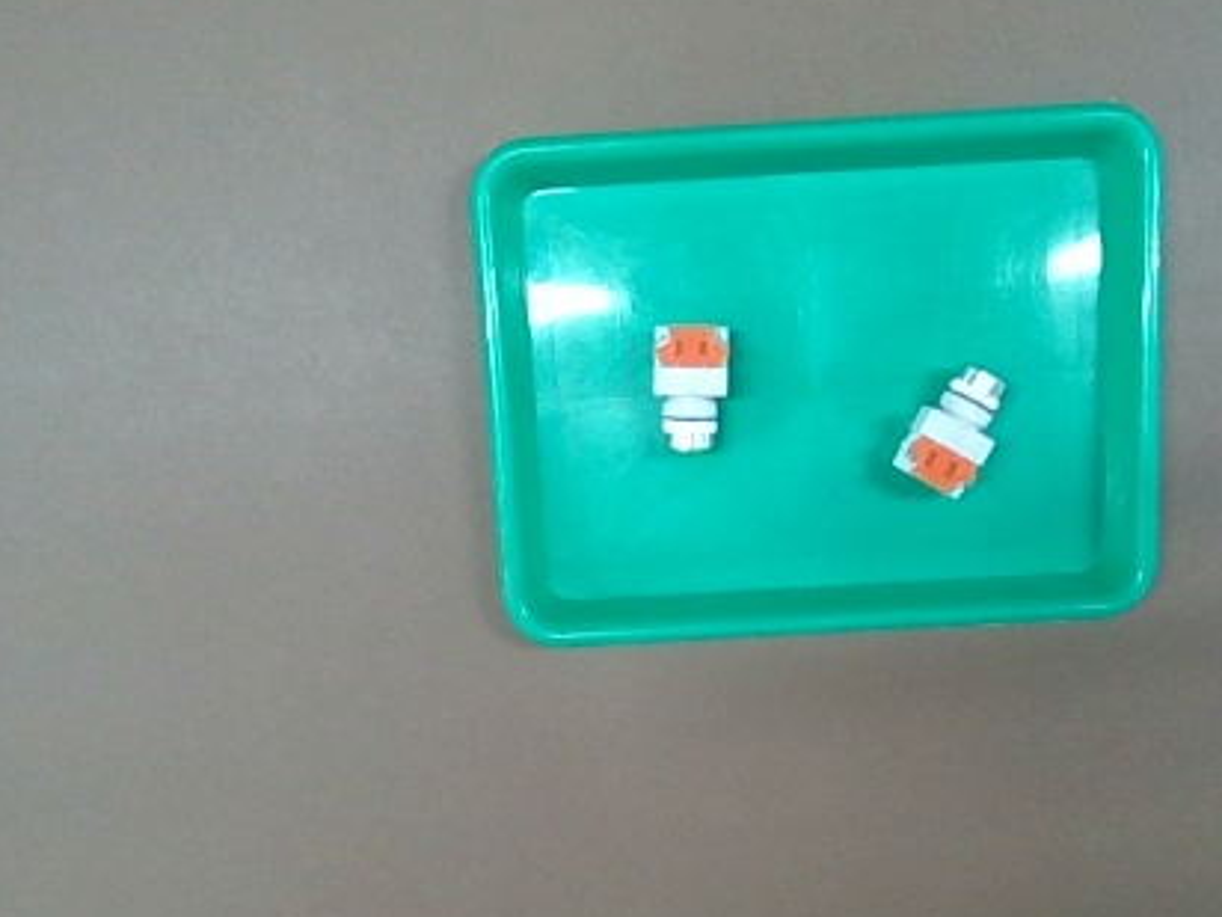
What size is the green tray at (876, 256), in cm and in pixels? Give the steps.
True size ≈ 33.5 cm
Edge pixels: (489, 398), (1159, 356)
Size in pixels = sqrt((1159 - 489)^2 + (398 - 356)^2) = 671 px
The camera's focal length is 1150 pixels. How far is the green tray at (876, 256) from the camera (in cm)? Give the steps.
Distance = focal length * true size / size in pixels = 1150 * 33.5 / 671 = 57.4 cm
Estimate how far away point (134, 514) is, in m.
0.614
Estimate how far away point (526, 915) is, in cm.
65.1
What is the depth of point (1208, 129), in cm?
57.6
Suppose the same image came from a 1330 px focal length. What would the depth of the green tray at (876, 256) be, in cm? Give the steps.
Distance = focal length * true size / size in pixels = 1330 * 33.5 / 671 = 66.4 cm
